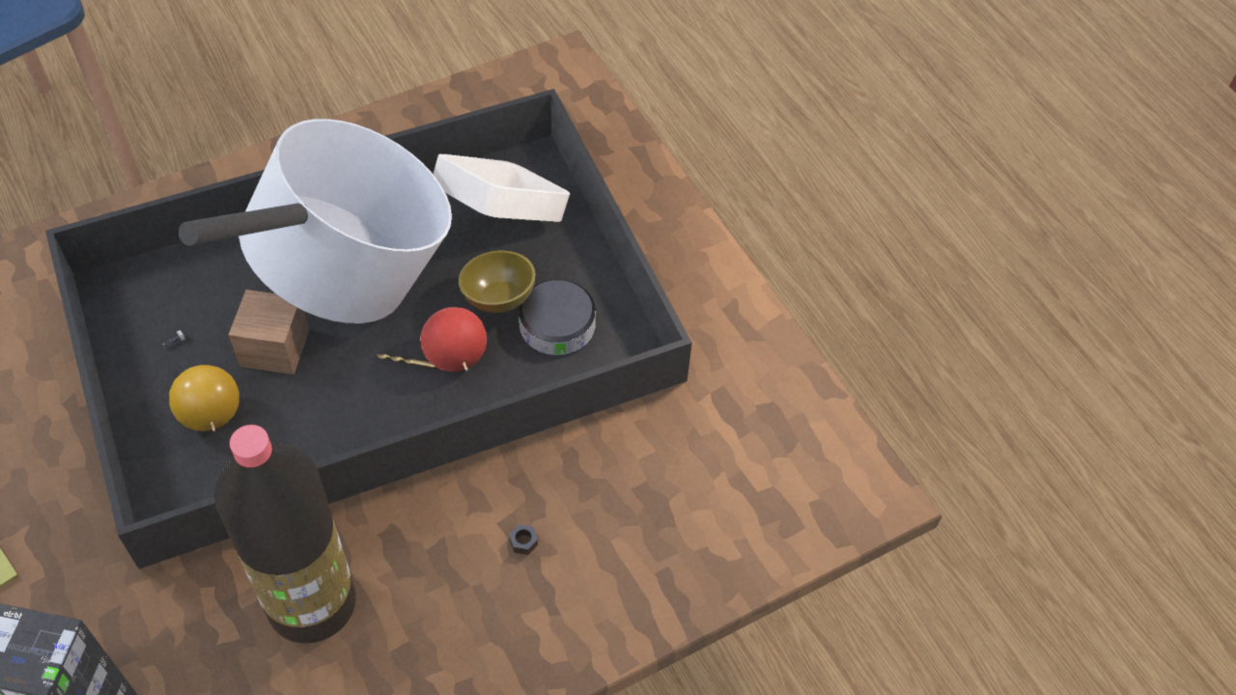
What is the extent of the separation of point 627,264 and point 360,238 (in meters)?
0.31

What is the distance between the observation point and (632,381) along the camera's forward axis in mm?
1448

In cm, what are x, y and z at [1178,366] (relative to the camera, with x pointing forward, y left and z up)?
(231.1, -95.3, -3.2)

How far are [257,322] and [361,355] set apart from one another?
0.12 meters

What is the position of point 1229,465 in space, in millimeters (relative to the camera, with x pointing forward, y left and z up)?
(2203, -991, -192)

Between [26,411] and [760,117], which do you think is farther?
[760,117]

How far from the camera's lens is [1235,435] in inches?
88.01

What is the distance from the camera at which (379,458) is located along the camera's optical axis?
136.7 cm

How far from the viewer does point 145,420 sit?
1.45m

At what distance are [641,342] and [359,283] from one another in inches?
12.57

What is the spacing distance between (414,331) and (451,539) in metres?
0.26

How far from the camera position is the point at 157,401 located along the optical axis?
145.9 cm

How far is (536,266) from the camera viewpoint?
1.57 m

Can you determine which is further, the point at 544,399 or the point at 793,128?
the point at 793,128

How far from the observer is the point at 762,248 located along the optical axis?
2.43 metres

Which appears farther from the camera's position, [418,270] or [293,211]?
[418,270]

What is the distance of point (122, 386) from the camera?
57.79 inches
